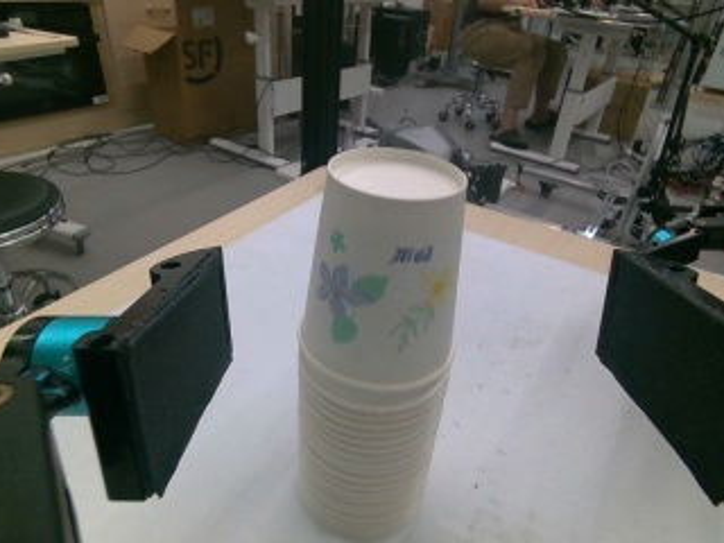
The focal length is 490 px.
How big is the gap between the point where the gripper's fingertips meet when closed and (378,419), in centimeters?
10.9

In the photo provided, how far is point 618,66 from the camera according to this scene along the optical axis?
2941 mm

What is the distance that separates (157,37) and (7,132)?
0.721 m

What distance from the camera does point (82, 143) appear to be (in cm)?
228.1

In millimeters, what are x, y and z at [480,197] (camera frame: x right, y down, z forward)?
(494, -305, 2028)

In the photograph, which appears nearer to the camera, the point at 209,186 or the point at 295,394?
the point at 295,394

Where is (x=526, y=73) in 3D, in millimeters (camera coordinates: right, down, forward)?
(878, -1058, 2592)

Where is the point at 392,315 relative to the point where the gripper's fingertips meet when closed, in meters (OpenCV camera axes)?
(-0.001, 0.010, 0.070)

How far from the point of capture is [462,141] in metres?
2.756

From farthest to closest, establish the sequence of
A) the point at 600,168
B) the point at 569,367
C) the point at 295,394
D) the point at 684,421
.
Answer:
1. the point at 600,168
2. the point at 569,367
3. the point at 295,394
4. the point at 684,421

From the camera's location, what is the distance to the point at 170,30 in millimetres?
2089

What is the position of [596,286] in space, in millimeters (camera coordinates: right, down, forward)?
(232, 15, 480)

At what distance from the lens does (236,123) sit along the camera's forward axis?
2.433 m

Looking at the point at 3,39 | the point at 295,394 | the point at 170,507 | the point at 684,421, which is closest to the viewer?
the point at 684,421

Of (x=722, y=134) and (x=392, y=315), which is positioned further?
(x=722, y=134)

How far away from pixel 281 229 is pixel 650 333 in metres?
0.477

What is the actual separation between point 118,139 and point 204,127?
1.479 feet

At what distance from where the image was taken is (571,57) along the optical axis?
9.042ft

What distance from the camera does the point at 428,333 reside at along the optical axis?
19.3 centimetres

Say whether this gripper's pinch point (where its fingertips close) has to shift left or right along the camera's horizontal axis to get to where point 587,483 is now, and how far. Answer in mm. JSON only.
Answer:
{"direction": "right", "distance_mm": 123}

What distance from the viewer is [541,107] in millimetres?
2997

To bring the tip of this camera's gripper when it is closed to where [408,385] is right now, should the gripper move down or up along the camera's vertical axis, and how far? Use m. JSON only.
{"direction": "down", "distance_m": 0.040}

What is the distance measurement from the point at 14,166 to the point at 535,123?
2.781m

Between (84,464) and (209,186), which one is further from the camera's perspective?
(209,186)

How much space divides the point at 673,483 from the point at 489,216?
39.5 cm

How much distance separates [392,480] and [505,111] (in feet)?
9.070

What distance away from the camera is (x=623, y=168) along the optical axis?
258.6 centimetres
